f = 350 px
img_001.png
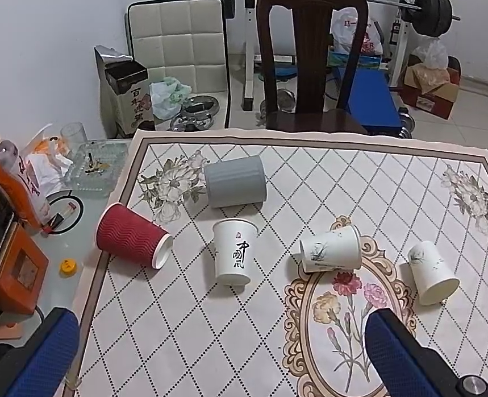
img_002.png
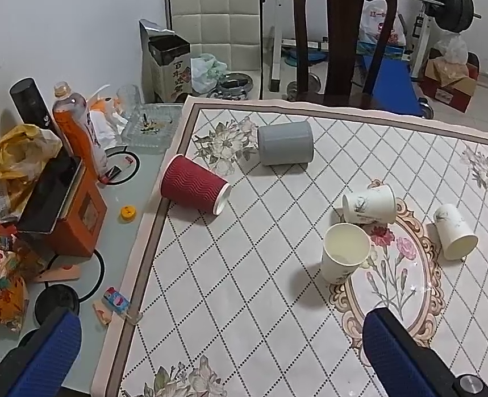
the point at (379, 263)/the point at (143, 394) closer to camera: the point at (143, 394)
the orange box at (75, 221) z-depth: 53cm
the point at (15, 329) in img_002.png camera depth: 47cm
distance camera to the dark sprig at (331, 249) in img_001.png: 52cm
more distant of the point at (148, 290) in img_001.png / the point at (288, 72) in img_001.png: the point at (288, 72) in img_001.png
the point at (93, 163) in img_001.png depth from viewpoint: 72cm
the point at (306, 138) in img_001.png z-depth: 77cm
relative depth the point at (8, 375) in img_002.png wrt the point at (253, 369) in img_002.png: -40cm
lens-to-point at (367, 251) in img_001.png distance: 58cm
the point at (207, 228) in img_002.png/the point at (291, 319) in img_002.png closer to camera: the point at (291, 319) in img_002.png
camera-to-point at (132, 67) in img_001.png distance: 110cm
